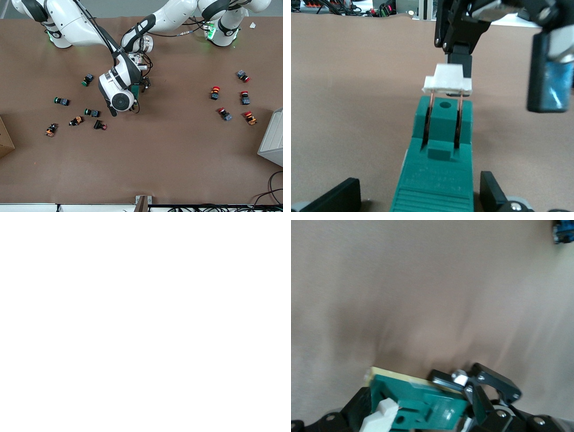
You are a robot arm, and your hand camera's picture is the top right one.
> Give the depth of the load switch near (438, 188) relative to the camera. A rough figure will do.
about 116 millimetres
> Lateral offset, tool tip to the load switch near (438, 188)? A rough figure will do.
right 14 millimetres
